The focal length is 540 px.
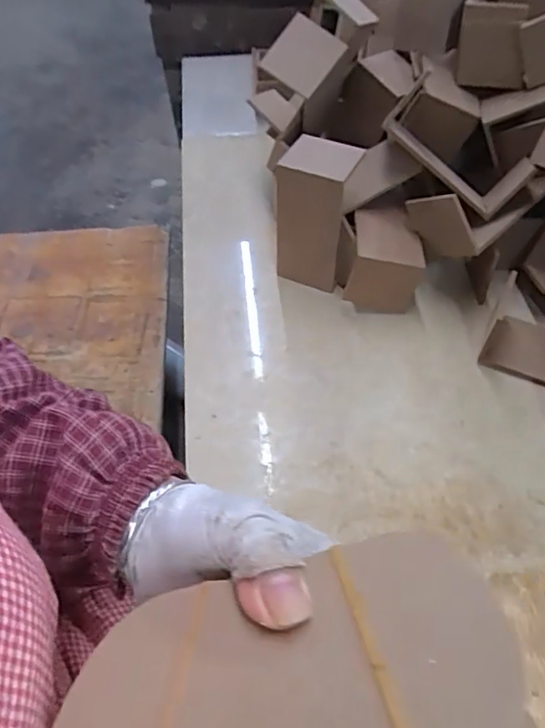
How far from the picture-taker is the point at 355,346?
0.501 meters

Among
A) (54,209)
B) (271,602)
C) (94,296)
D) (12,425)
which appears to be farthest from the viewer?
(54,209)

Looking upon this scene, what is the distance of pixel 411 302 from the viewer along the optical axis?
51.8cm

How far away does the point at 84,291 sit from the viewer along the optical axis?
2.859 ft

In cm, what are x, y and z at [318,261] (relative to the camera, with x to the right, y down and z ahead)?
(4.5, -10.2, 53.9)

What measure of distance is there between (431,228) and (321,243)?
0.336ft

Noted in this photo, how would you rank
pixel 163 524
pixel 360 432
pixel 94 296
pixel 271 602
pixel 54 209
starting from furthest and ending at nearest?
1. pixel 54 209
2. pixel 94 296
3. pixel 360 432
4. pixel 163 524
5. pixel 271 602

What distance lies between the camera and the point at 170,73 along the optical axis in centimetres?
87.0

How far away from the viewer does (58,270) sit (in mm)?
893

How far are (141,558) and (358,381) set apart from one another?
266 millimetres

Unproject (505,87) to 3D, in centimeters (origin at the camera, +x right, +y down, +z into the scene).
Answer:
(23.4, -27.7, 54.3)

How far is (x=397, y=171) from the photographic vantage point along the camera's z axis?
513mm

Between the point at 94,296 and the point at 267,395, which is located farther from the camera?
the point at 94,296

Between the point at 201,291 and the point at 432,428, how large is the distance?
0.259m

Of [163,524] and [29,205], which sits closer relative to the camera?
[163,524]

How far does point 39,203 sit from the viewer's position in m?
1.713

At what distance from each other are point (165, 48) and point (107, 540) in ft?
2.815

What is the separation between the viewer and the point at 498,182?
1.730 feet

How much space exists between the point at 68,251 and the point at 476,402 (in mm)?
742

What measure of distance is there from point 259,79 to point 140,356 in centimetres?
41.6

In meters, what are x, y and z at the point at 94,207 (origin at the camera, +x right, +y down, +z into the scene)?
(-0.563, -0.497, 1.715)

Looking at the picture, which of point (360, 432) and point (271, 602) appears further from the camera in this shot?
point (360, 432)

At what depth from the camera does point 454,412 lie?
449 millimetres
